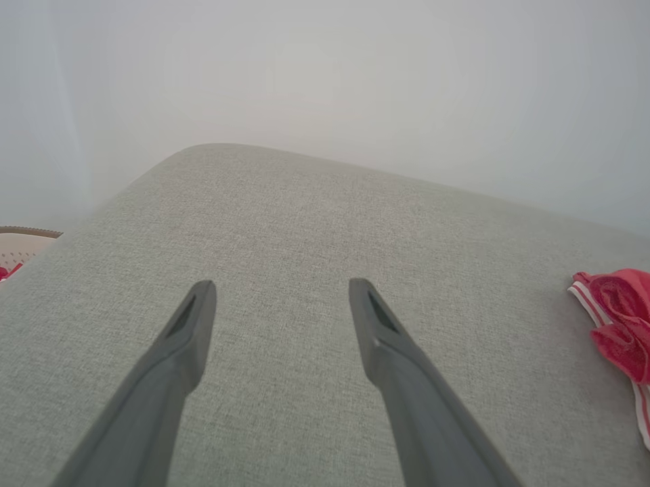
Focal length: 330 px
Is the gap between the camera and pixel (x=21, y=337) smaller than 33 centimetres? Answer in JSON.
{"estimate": true}
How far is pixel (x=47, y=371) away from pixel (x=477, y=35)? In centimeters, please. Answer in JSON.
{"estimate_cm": 63.7}
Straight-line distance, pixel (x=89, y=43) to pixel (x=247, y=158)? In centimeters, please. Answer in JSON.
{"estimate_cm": 43.5}
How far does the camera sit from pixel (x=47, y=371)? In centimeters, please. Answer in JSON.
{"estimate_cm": 17.3}
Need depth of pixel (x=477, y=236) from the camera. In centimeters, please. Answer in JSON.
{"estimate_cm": 35.2}
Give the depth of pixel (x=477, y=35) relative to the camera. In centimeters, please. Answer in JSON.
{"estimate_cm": 50.4}
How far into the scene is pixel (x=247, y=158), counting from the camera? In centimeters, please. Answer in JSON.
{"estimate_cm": 43.7}
